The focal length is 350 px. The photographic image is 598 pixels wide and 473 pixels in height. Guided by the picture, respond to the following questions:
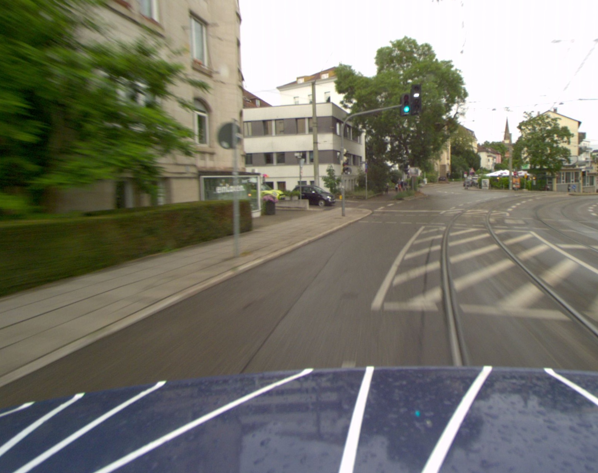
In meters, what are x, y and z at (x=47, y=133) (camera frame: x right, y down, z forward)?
(-5.50, -2.40, 9.02)

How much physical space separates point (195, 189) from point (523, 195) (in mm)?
31060

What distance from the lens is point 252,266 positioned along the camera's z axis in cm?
775

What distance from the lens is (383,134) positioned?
107ft

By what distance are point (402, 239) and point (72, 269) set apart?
24.8 ft

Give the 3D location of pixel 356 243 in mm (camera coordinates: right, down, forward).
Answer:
(1824, 222, 10410)

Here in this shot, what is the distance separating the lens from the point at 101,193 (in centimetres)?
1045

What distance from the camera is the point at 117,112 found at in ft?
26.9

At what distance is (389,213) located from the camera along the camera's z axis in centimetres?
1911

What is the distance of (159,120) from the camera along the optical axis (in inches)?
365

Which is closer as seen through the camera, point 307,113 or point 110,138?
point 110,138

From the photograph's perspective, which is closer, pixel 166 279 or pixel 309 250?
pixel 166 279

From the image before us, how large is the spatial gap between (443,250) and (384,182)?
33.1 metres

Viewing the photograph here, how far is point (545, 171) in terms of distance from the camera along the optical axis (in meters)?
59.3

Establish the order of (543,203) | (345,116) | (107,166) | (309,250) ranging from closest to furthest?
1. (107,166)
2. (309,250)
3. (543,203)
4. (345,116)

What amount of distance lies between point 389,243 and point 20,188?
7.96 meters

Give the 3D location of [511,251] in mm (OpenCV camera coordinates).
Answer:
(5079, 396, 7525)

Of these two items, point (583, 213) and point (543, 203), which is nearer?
point (583, 213)

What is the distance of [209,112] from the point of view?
16866 millimetres

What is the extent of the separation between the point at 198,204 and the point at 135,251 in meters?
4.79

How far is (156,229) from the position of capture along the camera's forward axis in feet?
28.6

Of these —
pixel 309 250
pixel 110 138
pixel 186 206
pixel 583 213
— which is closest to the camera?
pixel 110 138

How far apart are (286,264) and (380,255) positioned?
7.64 ft
